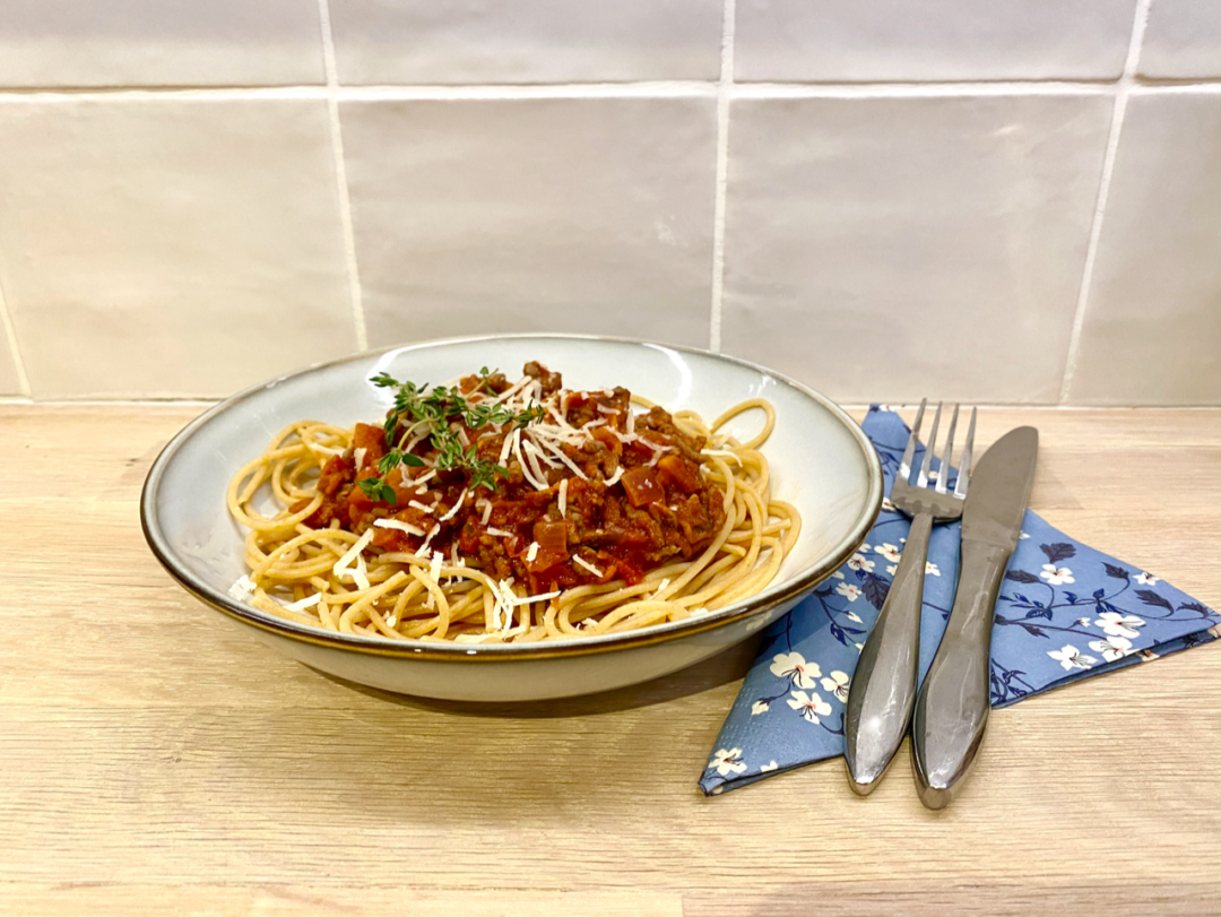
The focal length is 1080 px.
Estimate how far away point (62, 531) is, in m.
0.432
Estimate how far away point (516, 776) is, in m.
0.310
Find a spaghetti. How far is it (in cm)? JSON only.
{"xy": [510, 515], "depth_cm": 37.2}
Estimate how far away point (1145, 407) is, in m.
0.540
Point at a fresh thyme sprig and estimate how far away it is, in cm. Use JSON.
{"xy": [439, 430], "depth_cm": 38.8}
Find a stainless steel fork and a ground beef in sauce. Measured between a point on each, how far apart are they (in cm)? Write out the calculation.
Stainless steel fork: at (902, 612), depth: about 34.0 cm
Ground beef in sauce: at (533, 516), depth: about 37.3 cm
Difference in the image plane: about 12.2 cm
Depth difference = 37.3 - 34.0 = 3.3 cm
Straight-line distance = sqrt(difference in the image plane^2 + depth difference^2) = sqrt(12.2^2 + 3.3^2) = 12.6 cm
